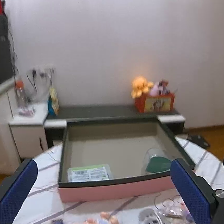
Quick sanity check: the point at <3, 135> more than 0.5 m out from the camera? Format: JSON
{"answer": true}
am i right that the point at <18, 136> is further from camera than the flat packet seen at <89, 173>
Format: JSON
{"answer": true}
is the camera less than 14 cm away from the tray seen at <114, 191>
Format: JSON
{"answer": false}
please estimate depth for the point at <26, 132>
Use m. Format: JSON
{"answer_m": 1.083}
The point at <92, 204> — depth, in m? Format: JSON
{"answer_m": 0.263}
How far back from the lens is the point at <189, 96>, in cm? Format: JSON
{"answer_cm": 158.3}
